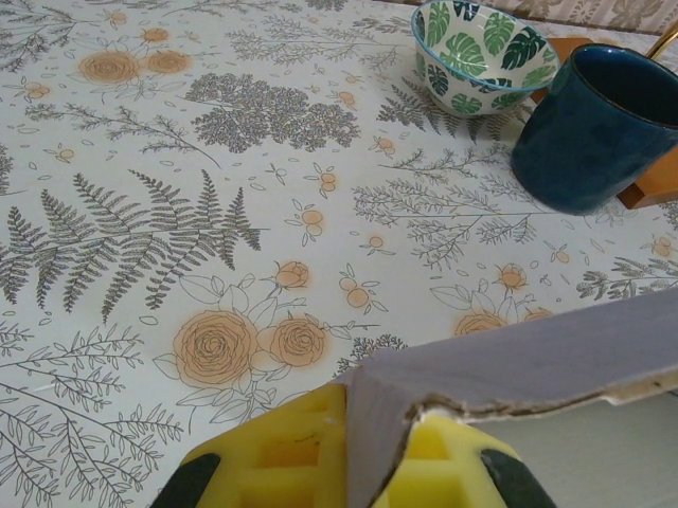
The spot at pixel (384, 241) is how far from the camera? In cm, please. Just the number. 26.1
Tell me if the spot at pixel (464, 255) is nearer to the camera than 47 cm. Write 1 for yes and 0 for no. 1
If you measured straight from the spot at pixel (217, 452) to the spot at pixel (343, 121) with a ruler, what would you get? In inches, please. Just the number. 11.4
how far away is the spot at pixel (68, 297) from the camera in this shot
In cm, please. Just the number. 20.4
